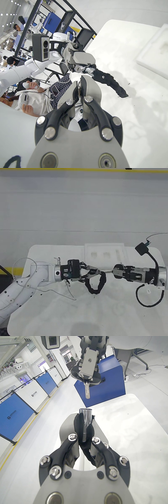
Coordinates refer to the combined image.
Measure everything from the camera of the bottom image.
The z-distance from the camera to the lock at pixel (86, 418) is 10.9 cm.
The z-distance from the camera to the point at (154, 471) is 24.2 cm.
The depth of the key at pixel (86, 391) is 13.0 cm.
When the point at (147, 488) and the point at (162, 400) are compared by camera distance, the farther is the point at (162, 400).
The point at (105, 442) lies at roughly 8.9 cm from the camera.
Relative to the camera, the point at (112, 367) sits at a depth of 57.4 cm.
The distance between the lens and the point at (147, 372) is 182.2 cm.
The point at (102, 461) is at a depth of 7.2 cm.
